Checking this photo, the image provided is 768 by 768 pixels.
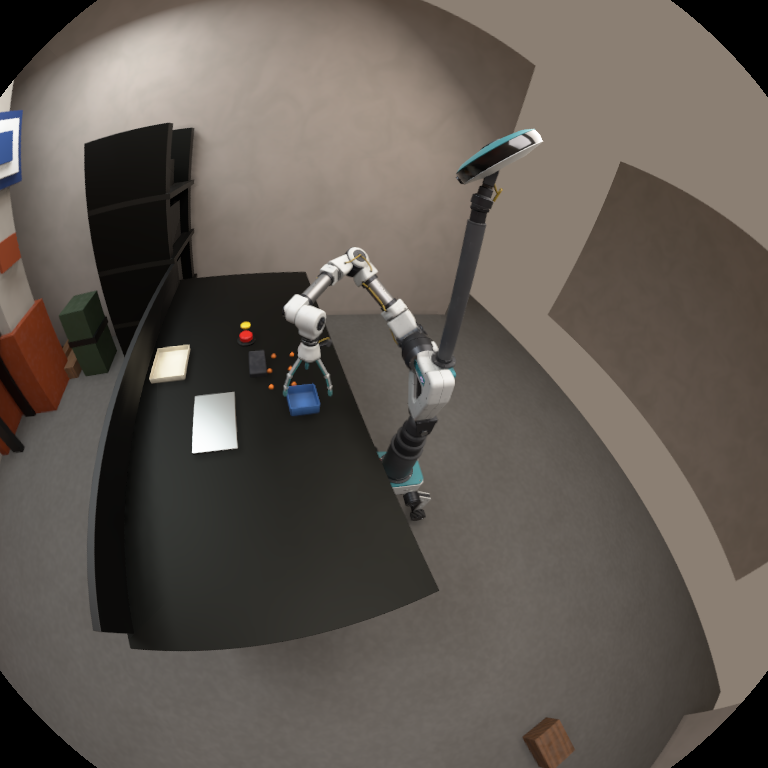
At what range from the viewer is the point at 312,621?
60.1cm

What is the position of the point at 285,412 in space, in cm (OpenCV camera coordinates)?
(-39.4, 11.4, 110.8)

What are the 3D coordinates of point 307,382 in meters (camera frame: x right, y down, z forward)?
(-0.339, -0.007, 1.251)

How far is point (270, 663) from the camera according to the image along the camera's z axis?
2.940ft

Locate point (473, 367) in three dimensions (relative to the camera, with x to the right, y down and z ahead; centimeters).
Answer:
(99.2, -18.3, 309.7)

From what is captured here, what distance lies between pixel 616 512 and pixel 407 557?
265.8 cm

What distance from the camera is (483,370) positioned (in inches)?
122.25

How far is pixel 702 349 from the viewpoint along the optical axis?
7.827 ft

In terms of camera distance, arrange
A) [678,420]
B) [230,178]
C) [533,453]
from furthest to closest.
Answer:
[678,420]
[533,453]
[230,178]

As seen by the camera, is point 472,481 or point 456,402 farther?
point 456,402

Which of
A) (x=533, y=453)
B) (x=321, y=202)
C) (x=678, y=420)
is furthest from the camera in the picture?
(x=678, y=420)

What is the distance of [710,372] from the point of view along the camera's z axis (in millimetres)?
2285

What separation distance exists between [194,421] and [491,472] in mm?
2062

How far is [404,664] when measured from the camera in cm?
103.6

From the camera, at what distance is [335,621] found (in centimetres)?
61.6

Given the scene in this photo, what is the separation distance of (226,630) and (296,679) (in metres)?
0.90

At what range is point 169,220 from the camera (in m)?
1.28

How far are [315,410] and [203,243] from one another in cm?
212.0

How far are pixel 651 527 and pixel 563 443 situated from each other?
5.234 ft

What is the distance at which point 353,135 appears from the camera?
5.989 feet

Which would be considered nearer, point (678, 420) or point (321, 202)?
point (321, 202)

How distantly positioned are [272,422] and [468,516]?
58.58 inches

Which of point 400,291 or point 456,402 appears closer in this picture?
point 456,402
